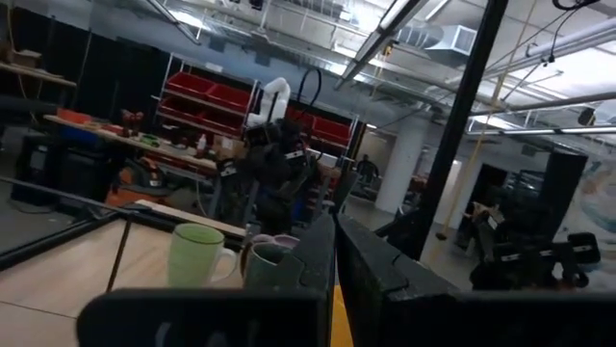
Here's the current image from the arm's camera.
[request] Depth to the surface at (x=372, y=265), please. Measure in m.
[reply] ~0.069 m.
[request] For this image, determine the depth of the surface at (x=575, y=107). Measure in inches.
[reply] ~155.9 in.
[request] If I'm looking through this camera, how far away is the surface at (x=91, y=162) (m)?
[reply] ~2.515 m.
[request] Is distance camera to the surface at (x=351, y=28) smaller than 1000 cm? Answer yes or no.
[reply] Yes.
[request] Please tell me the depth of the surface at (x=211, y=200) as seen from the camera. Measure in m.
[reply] ~3.381 m.
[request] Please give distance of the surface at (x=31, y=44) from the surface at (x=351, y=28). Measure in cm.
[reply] ~382.4 cm.
